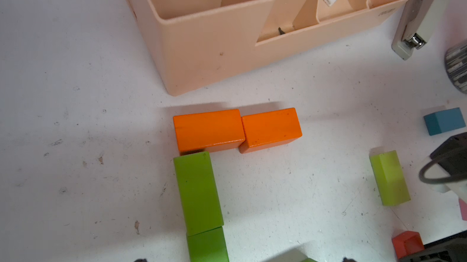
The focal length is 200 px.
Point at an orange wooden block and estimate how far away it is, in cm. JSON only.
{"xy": [210, 131], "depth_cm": 16.9}
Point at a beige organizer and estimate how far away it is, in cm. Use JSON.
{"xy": [209, 28], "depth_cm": 12.9}
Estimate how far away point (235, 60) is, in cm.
18.0
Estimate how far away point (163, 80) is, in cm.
17.6
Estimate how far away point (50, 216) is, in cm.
15.3
